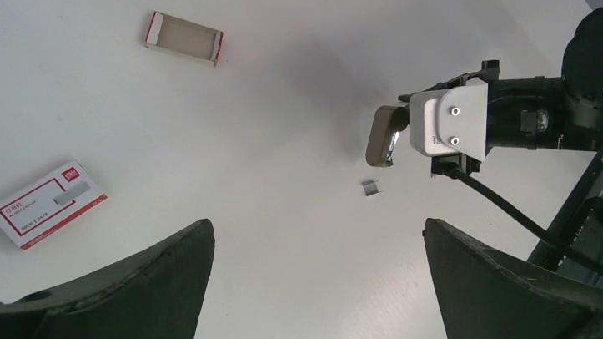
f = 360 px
Please tell me the depth of the small red-and-white box near <39, 208> as seen from the camera.
Answer:
Along the camera's viewing axis, the small red-and-white box near <39, 208> is 27.8 cm out.
open gripper how much for the small red-and-white box near <39, 208>?
Answer:
The estimated width of the small red-and-white box near <39, 208> is 4.1 cm.
